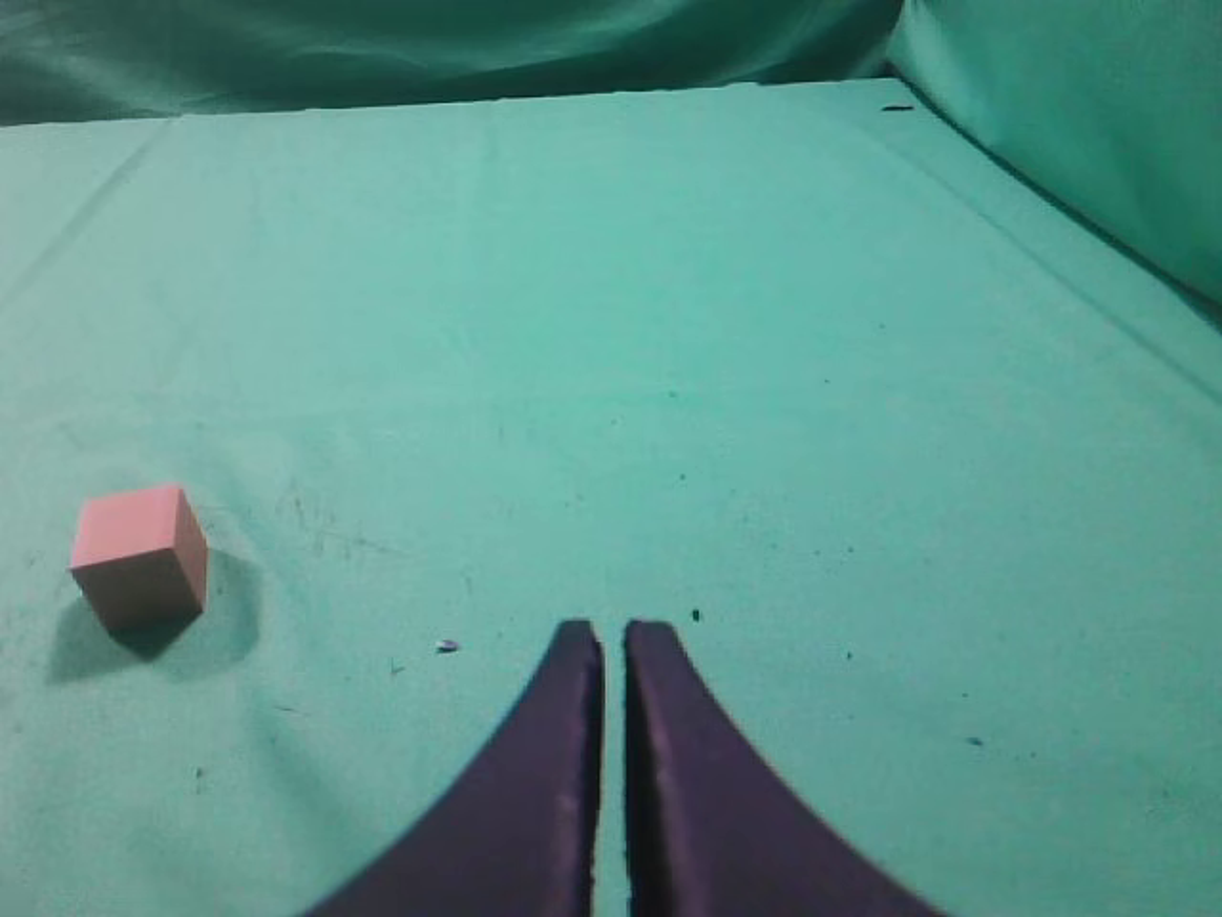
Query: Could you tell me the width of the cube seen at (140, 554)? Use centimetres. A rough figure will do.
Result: 4
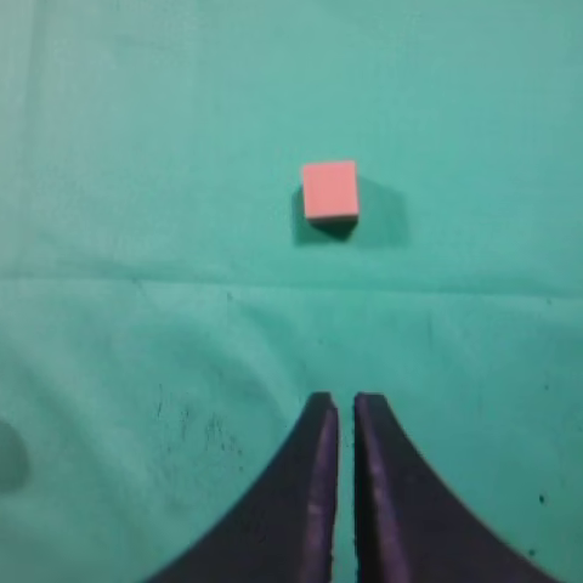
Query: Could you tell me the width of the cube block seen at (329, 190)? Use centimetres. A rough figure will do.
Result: 3
